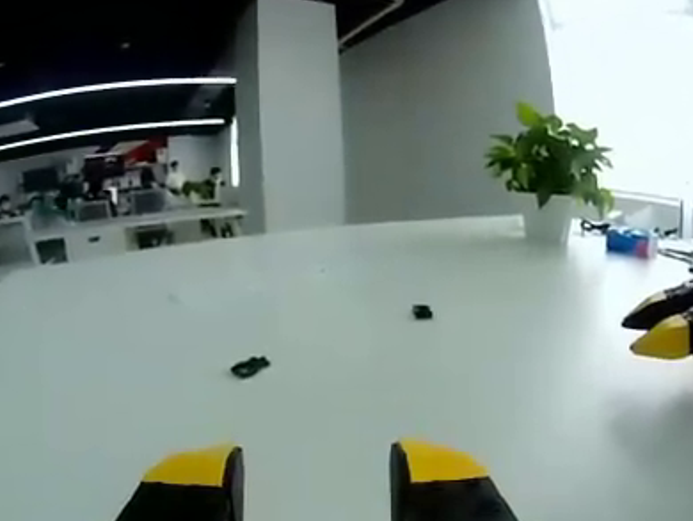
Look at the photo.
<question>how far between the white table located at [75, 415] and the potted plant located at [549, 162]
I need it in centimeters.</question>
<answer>around 97.4 cm</answer>
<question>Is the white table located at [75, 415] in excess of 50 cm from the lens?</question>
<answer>no</answer>
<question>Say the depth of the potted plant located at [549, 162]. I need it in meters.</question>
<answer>around 0.797 m</answer>
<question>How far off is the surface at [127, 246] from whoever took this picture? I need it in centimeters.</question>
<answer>around 193.0 cm</answer>
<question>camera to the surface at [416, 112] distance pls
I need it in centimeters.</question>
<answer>around 277.8 cm</answer>
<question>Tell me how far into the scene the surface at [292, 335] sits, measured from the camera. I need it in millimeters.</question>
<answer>around 365 mm</answer>
